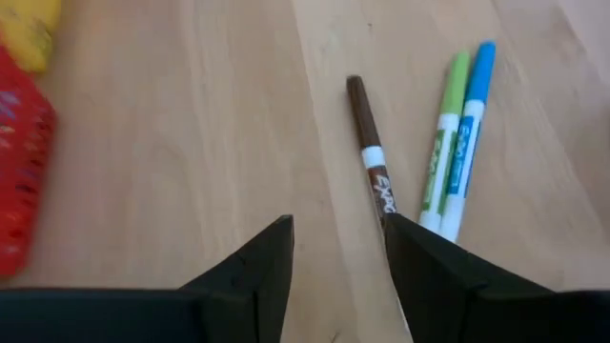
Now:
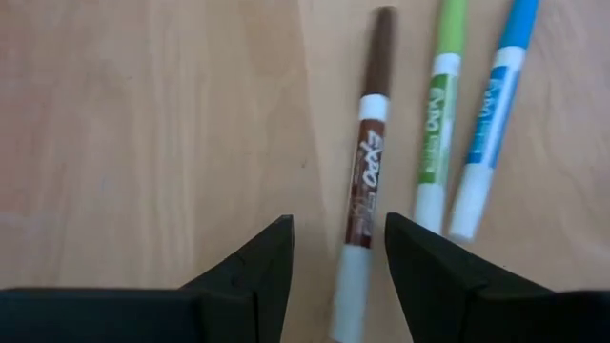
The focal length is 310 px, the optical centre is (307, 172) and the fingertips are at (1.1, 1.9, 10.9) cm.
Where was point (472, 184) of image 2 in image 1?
[452, 211]
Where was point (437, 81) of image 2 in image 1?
[438, 135]
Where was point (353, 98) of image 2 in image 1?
[355, 151]
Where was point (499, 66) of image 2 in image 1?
[466, 116]
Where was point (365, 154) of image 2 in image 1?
[380, 193]
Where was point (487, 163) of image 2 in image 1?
[462, 194]
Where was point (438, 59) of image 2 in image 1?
[440, 118]
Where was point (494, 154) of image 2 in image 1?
[465, 187]
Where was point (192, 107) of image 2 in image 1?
[233, 165]
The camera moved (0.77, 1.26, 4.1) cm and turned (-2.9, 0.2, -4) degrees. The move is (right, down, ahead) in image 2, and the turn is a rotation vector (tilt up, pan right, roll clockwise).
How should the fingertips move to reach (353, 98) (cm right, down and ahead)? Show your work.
In image 1: (355, 151)
Lens distortion: small
Corrected for the turn = (355, 151) rotated by (2.9, -0.2, 4) degrees = (356, 139)
Parallax in y = 139 − 98 = 41 px
Pixels from centre = 139 − 172 = -33 px
Depth = (focal length × move down − pixels from centre × move ahead) / parallax = (310 × 1.26 − (-33) × 4.1) / 41 = (390.6 − (-135.3)) / 41 = 525.9 / 41 = 12.8 cm
Right of the camera = (x − centre x) × depth / focal length = (353 − 307) × 12.8 / 310 = 1.9 cm
Down from the camera = (y − centre y) × depth / focal length = (98 − 172) × 12.8 / 310 = -3.1 cm
From the fingertips = (right, down, depth) − fingertips = (1.9, -3.1, 12.8) − (1.1, 1.9, 10.9) = (0.8, -5.0, 1.9) cm
Would closing now pinch that exact spot? no
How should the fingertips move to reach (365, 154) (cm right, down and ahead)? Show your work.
In image 1: (380, 193)
Lens distortion: small
Corrected for the turn = (380, 193) rotated by (2.9, -0.2, 4) degrees = (378, 182)
Parallax in y = 182 − 154 = 28 px
Pixels from centre = 182 − 172 = 10 px
Depth = (focal length × move down − pixels from centre × move ahead) / parallax = (310 × 1.26 − 10 × 4.1) / 28 = (390.6 − 41) / 28 = 349.6 / 28 = 12.5 cm
Right of the camera = (x − centre x) × depth / focal length = (365 − 307) × 12.5 / 310 = 2.3 cm
Down from the camera = (y − centre y) × depth / focal length = (154 − 172) × 12.5 / 310 = -0.7 cm
From the fingertips = (right, down, depth) − fingertips = (2.3, -0.7, 12.5) − (1.1, 1.9, 10.9) = (1.2, -2.6, 1.6) cm
Would closing now pinch that exact spot? no
